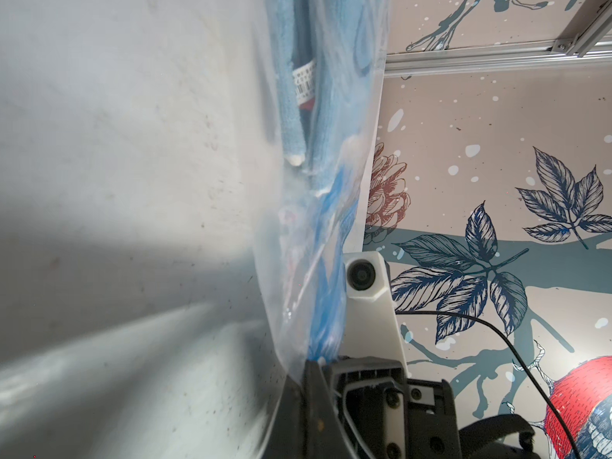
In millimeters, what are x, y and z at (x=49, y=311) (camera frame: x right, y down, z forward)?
(-52, 16, 52)

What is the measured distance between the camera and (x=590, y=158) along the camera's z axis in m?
0.57

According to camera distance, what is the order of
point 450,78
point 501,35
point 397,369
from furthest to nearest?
point 450,78
point 501,35
point 397,369

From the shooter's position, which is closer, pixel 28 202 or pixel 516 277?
pixel 28 202

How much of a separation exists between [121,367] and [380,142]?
0.76 meters

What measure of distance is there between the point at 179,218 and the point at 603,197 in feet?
2.69

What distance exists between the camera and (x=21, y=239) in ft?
0.15

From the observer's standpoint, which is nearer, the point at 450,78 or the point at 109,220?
the point at 109,220

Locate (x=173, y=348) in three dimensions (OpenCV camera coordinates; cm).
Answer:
(-4.4, 3.7, 8.7)

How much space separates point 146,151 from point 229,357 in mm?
94

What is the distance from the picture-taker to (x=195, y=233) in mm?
87

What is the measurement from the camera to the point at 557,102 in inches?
23.75

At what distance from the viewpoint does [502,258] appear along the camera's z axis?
0.61 metres

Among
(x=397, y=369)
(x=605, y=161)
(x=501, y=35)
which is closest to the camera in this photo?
(x=397, y=369)

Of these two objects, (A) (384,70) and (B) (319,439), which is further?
(A) (384,70)

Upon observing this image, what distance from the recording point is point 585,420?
1.792ft

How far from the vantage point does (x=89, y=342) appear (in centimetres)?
6.1

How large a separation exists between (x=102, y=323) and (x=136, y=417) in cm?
3.3

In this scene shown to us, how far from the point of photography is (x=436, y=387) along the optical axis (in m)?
0.16

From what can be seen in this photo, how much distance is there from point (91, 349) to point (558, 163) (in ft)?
2.71

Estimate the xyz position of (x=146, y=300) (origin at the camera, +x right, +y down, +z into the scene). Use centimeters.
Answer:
(-4.5, 1.9, 7.4)

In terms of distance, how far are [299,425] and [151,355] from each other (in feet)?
0.16

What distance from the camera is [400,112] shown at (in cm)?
72.4
